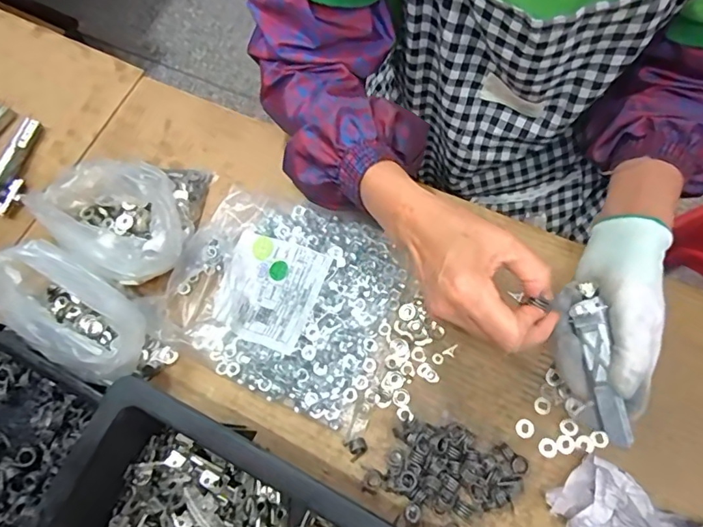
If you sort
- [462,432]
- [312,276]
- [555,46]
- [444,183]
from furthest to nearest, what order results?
[444,183]
[312,276]
[462,432]
[555,46]

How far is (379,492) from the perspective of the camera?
421 millimetres

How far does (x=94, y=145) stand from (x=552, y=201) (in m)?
0.54

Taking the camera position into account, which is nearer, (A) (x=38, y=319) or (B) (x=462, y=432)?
(B) (x=462, y=432)

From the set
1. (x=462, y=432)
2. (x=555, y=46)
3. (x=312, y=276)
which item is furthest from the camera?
(x=312, y=276)

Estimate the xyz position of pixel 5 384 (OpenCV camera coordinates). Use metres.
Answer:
(-0.309, 0.109, 0.476)

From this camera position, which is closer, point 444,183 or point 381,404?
point 381,404

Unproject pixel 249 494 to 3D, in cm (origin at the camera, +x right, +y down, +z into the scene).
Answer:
(-8.2, 18.8, 41.1)

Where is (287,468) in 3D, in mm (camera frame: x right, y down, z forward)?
(-44, 143, 350)

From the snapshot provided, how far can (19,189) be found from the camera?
1.867ft

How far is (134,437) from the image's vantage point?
40.1cm

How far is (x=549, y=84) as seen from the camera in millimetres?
407

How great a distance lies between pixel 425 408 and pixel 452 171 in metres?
0.26

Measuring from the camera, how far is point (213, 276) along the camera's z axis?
1.676ft

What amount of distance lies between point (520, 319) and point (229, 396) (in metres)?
0.29

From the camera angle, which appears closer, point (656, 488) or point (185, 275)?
point (656, 488)

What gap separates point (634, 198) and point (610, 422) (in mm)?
175

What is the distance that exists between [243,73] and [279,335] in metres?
1.22

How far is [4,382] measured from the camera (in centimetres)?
47.7

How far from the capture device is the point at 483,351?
0.44 metres

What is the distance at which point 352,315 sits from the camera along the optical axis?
18.29 inches

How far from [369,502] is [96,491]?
0.21 metres

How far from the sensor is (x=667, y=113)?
1.262ft
